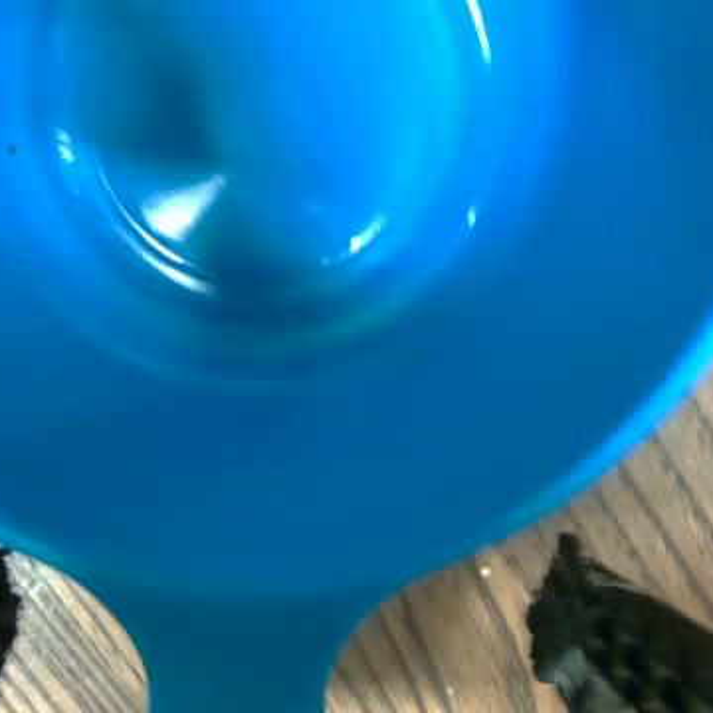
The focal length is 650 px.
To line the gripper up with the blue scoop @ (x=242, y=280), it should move 0.6 centimetres left and 4.0 centimetres up.
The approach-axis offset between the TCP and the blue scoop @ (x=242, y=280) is 2.1 centimetres.
